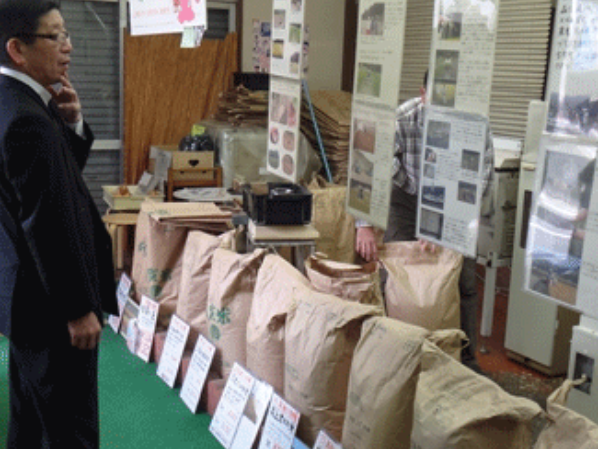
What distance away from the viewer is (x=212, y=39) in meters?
7.13

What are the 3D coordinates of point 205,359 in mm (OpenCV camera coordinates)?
(-414, 599, 3559)

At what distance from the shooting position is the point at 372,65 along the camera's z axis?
10.2 feet

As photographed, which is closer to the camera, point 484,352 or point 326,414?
point 326,414

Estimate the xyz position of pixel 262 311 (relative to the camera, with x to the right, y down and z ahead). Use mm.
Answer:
(-142, 340, 3133)

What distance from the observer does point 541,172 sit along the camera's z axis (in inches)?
93.4

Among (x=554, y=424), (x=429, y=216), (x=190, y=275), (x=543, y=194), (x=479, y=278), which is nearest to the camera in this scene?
(x=554, y=424)

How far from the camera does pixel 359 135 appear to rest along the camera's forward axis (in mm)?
3267

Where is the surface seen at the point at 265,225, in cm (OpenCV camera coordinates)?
(-16, 1, 389)

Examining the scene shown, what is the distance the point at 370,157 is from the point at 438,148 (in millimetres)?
473

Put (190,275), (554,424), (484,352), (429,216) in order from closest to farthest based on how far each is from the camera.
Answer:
(554,424), (429,216), (190,275), (484,352)

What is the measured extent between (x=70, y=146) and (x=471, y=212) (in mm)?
1294

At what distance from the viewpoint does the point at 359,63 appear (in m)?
3.20

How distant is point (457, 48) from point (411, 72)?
4.03 m

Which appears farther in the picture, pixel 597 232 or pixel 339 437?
pixel 339 437

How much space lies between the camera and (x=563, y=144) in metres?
2.28

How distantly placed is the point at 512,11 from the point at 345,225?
1.89 m

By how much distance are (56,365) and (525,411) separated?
1.29m

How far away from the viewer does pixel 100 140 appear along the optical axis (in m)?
6.90

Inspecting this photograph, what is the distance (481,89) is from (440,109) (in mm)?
206

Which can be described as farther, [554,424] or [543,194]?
[543,194]

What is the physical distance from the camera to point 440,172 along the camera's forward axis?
2.78m

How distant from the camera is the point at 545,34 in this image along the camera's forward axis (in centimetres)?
508
